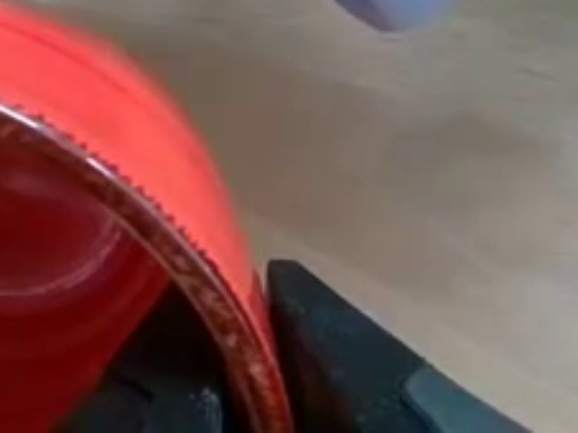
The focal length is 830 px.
The surface at (x=500, y=240) appears at a camera distance of 18.9 centimeters.
From the viewpoint of this photo, the surface at (x=454, y=304) is 19.1 centimeters away.
From where the picture was taken, the surface at (x=110, y=378) is about 7.3 centimeters away.
Between the surface at (x=375, y=179) and the surface at (x=253, y=416), the more distant from the lens is the surface at (x=375, y=179).
Judging by eye, the surface at (x=133, y=6) is 17.9 centimeters from the camera.
